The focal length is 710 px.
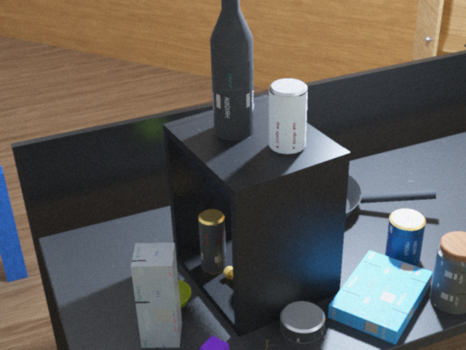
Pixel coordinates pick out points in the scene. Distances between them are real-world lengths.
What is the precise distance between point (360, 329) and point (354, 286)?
9.5 centimetres

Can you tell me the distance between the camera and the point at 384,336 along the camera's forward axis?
52.14 inches

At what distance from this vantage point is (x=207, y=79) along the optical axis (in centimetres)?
414.4

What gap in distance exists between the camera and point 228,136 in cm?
130.9

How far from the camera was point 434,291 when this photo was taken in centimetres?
138.6

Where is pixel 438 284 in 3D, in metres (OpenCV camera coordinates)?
(0.398, 0.210, 1.365)

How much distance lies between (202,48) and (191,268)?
9.083ft

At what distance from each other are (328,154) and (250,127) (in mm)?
157

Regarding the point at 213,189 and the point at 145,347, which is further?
the point at 213,189

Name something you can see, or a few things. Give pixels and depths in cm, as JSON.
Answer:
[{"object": "can", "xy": [405, 236], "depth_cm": 145.0}]

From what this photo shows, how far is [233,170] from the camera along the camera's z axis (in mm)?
1224

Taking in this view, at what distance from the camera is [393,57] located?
356.8 centimetres

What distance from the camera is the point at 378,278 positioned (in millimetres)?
1427

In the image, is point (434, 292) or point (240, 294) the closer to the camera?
point (240, 294)

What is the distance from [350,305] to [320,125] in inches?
26.00

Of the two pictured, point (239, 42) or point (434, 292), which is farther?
point (434, 292)

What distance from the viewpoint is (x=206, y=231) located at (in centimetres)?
141.4

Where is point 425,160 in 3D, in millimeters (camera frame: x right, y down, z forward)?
(510, -39, 1868)
